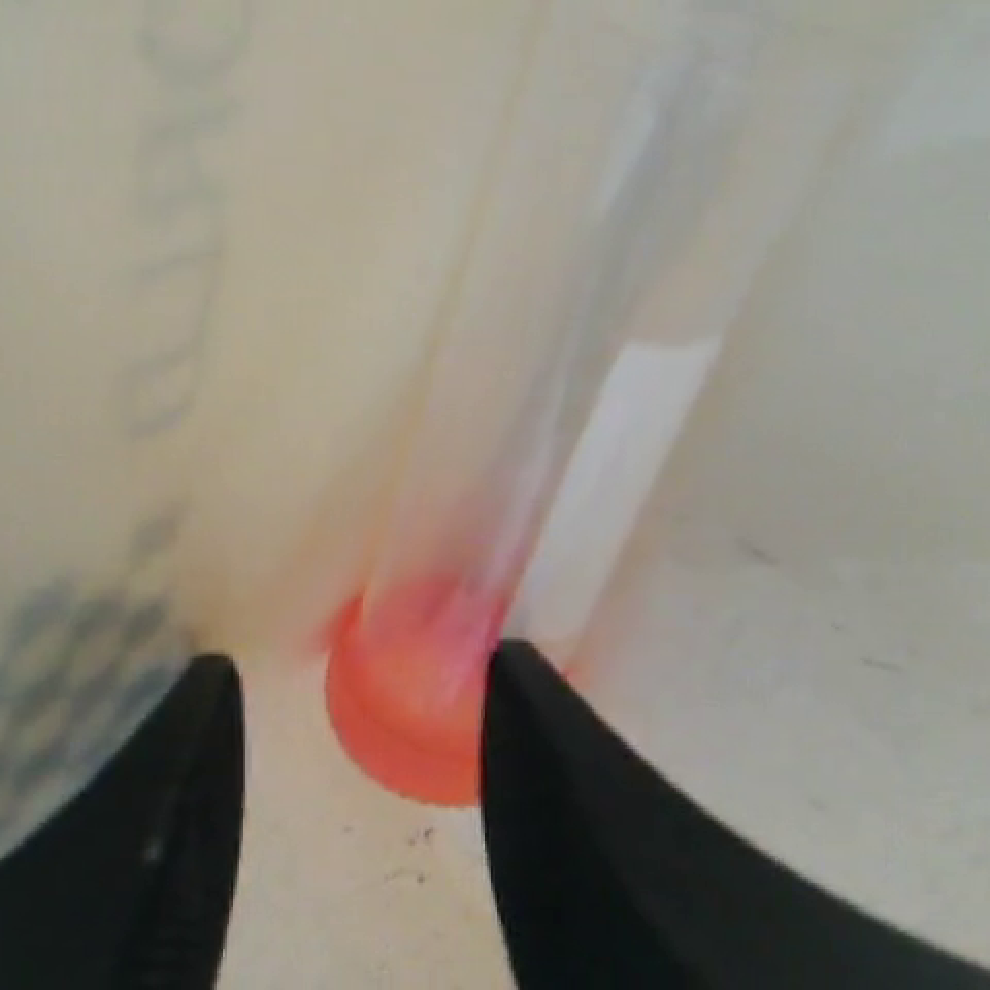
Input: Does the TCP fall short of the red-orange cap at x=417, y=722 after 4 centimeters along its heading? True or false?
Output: false
